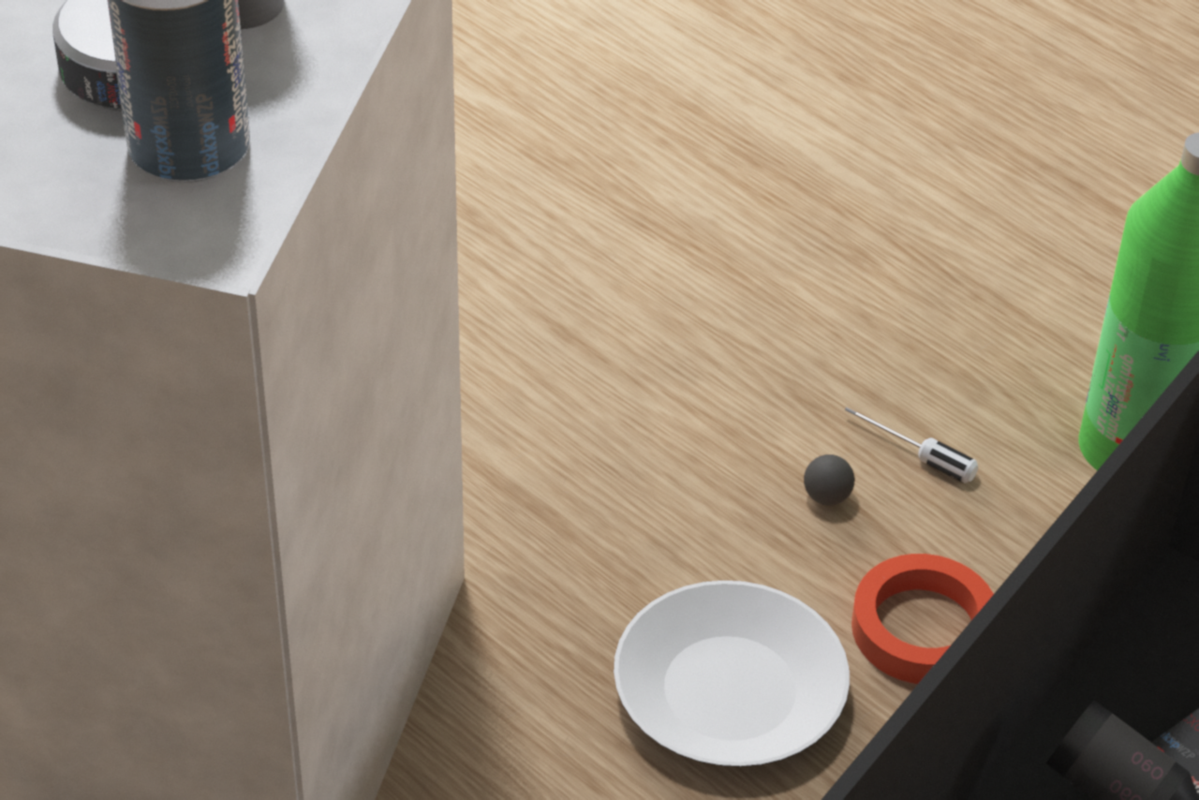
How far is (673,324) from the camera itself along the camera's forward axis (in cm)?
220.5

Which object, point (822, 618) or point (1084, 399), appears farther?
point (1084, 399)

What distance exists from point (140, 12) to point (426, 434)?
20.46 inches

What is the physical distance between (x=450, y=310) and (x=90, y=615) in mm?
342

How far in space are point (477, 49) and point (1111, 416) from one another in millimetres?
732

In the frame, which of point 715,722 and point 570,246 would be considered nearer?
point 715,722

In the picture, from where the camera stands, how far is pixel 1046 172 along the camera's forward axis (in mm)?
2351

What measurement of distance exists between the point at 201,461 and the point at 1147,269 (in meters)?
0.80

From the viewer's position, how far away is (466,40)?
2465mm

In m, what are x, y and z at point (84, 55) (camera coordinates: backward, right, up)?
(-1.434, -0.278, 0.186)

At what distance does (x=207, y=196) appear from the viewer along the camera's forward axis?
1407mm

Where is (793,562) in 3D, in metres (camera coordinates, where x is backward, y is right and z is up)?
(-2.025, 0.148, -0.124)

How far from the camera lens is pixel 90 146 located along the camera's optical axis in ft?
4.70

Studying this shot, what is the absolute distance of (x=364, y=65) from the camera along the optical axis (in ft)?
4.88

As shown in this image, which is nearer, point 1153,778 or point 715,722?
point 1153,778

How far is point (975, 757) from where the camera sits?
1.83 m

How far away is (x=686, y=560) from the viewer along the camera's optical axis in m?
2.02
